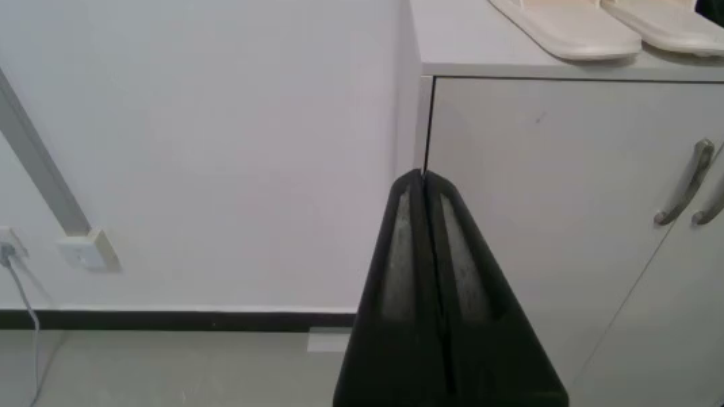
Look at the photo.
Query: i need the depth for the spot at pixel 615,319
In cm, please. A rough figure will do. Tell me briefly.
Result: The distance between the lens and the spot at pixel 615,319 is 55 cm.
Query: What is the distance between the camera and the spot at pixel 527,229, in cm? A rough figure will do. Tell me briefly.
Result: From where the picture was taken, the spot at pixel 527,229 is about 44 cm away.
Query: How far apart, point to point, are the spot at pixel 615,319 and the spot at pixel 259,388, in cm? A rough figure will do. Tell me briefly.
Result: distance from the spot at pixel 615,319 to the spot at pixel 259,388 is roughly 73 cm
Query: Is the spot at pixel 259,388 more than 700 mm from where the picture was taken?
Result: Yep.
